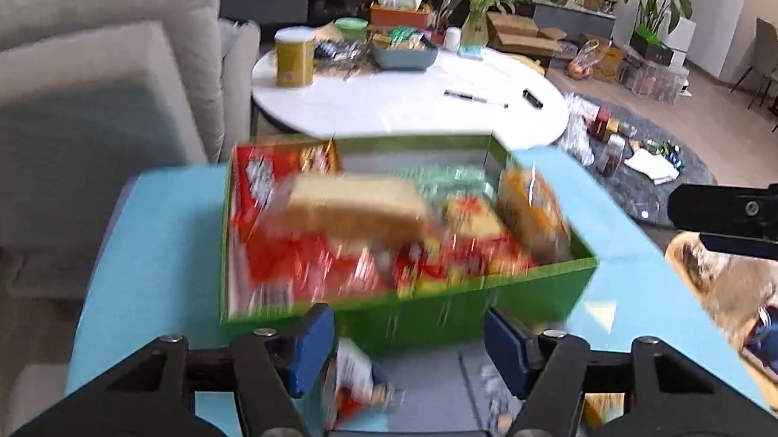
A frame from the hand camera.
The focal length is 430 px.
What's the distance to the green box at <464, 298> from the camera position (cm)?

Looks like 28.5 cm.

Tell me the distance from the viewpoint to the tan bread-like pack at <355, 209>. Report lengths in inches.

The tan bread-like pack at <355, 209> sits about 12.1 in away.

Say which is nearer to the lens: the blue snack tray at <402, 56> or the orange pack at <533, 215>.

The orange pack is closer.

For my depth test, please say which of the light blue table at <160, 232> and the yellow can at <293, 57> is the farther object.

The yellow can, I'd say.

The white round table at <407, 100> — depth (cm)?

I'd estimate 88.0 cm.

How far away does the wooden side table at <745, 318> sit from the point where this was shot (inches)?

Approximately 17.1 in.

